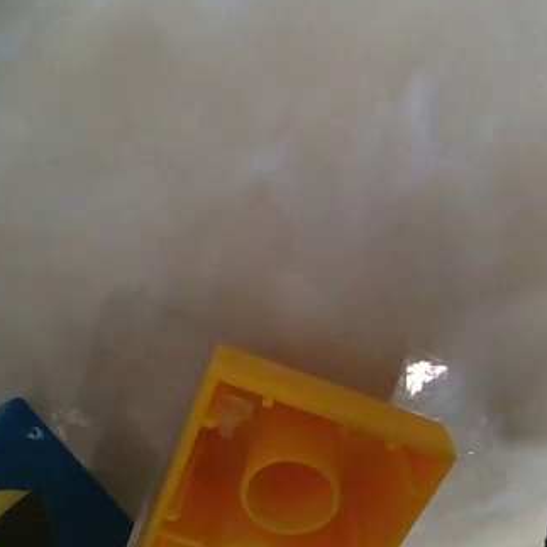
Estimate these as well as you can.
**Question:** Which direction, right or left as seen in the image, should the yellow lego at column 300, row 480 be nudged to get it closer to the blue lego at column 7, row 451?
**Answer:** left

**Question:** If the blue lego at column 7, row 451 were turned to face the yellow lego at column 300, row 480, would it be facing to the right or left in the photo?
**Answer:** right

